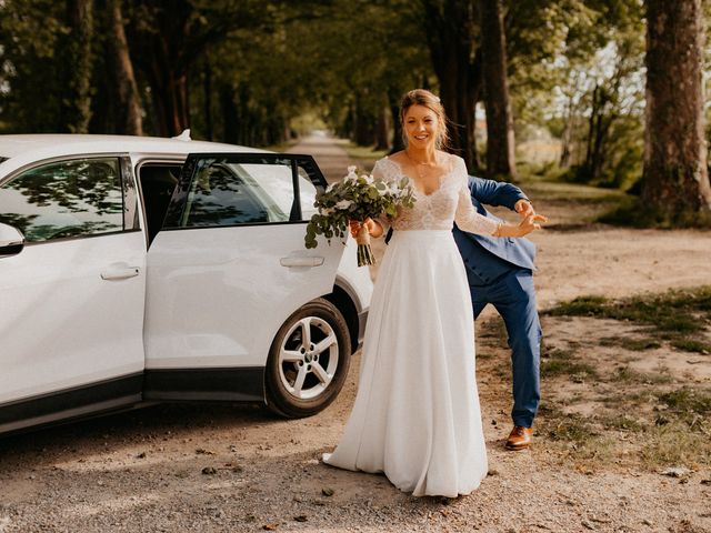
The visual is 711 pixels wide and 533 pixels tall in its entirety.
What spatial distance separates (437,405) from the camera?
4.30 meters

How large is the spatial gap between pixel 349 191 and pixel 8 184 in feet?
5.63

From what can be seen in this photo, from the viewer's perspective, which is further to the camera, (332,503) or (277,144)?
(277,144)

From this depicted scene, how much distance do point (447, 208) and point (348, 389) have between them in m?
2.23

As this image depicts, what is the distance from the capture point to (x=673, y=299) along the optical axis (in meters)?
9.16

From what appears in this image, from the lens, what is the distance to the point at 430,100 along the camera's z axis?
14.5ft

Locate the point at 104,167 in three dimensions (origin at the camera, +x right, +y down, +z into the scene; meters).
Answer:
(-1.39, -0.55, 4.88)

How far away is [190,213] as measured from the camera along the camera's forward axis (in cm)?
505

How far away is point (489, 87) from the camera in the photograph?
22.8 metres

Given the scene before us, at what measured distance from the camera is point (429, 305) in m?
4.32

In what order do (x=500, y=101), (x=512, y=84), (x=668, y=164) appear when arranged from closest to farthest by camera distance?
(x=668, y=164), (x=500, y=101), (x=512, y=84)

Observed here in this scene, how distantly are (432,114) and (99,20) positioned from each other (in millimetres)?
19963

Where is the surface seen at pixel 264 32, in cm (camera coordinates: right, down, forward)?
(-308, -794, 2994)

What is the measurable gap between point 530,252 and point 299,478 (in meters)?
1.82

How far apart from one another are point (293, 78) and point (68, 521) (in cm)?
3800

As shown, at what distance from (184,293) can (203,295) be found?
10 cm

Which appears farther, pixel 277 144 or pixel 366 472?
pixel 277 144

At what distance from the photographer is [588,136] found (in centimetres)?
3150

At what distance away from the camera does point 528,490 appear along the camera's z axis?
14.4 ft

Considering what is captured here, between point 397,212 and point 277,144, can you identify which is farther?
point 277,144

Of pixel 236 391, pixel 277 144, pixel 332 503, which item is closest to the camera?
pixel 332 503

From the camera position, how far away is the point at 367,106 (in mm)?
46219

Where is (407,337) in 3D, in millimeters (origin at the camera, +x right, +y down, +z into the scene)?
(255, 349, 4355)
